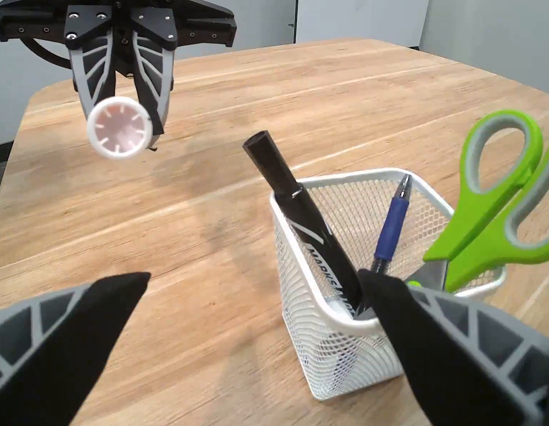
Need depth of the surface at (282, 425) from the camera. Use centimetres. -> Around 20.2 cm
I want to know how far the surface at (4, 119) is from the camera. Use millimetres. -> Around 1592 mm
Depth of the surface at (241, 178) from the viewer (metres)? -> Around 0.392 m
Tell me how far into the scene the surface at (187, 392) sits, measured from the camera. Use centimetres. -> Around 21.2 cm
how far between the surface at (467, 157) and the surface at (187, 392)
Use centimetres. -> Around 21.2 cm
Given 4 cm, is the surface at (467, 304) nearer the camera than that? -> No
